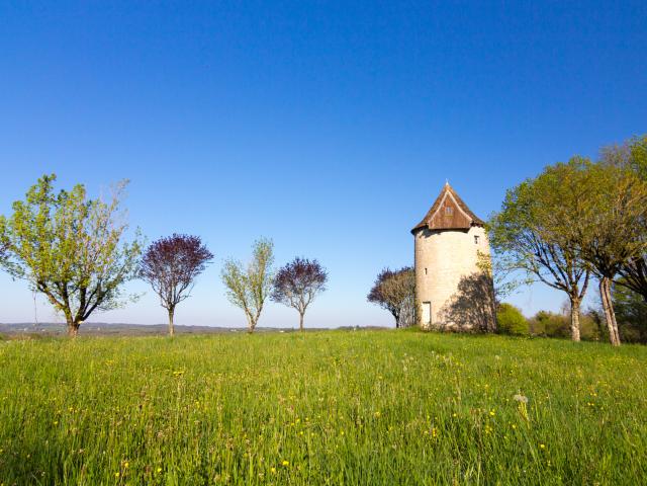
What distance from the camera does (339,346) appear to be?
13125 millimetres

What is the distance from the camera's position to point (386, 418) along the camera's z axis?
4359mm

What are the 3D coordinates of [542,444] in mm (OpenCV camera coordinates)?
(2023, 1864, 3156)

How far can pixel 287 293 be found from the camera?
56875 mm

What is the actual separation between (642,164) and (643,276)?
28.9 feet

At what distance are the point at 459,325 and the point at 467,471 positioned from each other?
1219 inches

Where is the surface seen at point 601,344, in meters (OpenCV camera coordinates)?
(15.66, 5.73, 19.27)

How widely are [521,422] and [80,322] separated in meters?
28.3

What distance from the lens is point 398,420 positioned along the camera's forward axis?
14.4 ft

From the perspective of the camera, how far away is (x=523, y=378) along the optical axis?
7.42 meters

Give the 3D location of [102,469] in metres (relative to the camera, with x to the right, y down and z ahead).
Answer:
(-1.98, 2.03, 3.07)

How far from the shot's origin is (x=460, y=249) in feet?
107

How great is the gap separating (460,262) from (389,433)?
102 ft

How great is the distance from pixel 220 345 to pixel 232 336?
323 inches

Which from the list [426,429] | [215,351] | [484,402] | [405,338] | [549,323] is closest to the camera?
[426,429]

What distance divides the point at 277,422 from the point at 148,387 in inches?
112

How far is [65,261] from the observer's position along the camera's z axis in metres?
22.1

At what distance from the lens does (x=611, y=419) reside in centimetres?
431

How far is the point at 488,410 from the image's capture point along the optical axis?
4.54 metres

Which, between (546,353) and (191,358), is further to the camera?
(546,353)

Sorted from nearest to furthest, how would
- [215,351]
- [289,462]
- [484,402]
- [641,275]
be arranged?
[289,462] < [484,402] < [215,351] < [641,275]

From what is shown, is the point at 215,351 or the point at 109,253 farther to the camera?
the point at 109,253

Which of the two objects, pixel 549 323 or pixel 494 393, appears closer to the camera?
pixel 494 393
